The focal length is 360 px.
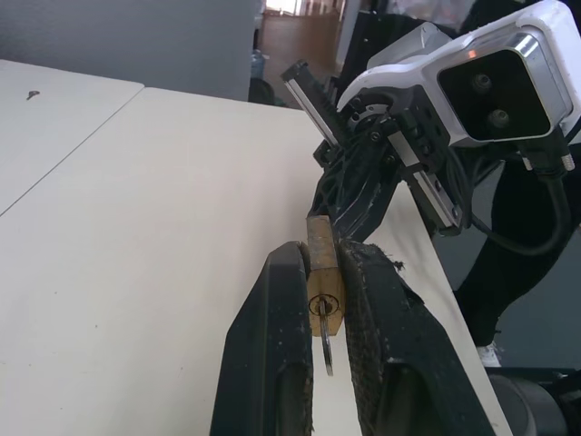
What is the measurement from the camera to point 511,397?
0.340 m

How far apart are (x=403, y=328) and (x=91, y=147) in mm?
419

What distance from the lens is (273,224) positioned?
1.097 feet

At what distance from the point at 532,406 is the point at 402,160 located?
313 millimetres

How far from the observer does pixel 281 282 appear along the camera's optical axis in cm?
7.9

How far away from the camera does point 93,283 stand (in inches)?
9.92

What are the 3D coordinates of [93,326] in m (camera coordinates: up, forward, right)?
(-0.068, 0.227, -0.125)

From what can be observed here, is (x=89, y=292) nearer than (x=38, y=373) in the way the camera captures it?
No

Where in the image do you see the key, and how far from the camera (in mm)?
(324,338), 98 mm

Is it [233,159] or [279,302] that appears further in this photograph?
[233,159]

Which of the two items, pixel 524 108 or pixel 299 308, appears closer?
pixel 299 308

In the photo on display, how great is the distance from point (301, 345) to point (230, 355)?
0.044 feet

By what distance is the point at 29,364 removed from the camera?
0.202 meters

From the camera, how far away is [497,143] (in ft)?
0.597

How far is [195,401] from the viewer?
0.202 metres

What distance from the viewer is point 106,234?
0.955 feet

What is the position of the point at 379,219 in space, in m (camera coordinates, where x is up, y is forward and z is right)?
(0.000, 0.166, 0.042)

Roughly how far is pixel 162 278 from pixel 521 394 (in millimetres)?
347
